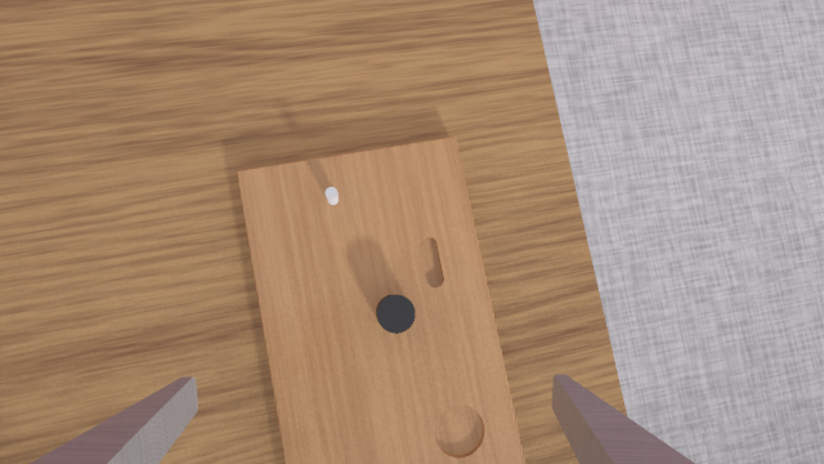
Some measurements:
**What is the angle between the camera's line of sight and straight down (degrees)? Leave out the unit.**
10

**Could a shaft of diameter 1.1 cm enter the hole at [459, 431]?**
Yes

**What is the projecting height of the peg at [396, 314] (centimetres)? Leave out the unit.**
1.4

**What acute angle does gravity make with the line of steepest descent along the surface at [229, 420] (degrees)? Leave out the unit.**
90

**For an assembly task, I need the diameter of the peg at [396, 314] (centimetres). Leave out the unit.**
1.6

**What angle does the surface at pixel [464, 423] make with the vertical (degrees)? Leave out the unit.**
90

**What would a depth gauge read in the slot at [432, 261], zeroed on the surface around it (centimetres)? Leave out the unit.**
0.4

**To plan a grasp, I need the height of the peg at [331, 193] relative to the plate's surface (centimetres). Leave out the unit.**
1.5

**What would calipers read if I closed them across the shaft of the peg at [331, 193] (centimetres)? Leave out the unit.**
0.5

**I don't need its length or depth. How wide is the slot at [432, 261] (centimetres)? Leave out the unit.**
0.8

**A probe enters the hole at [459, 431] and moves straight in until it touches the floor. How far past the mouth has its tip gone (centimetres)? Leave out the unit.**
0.4

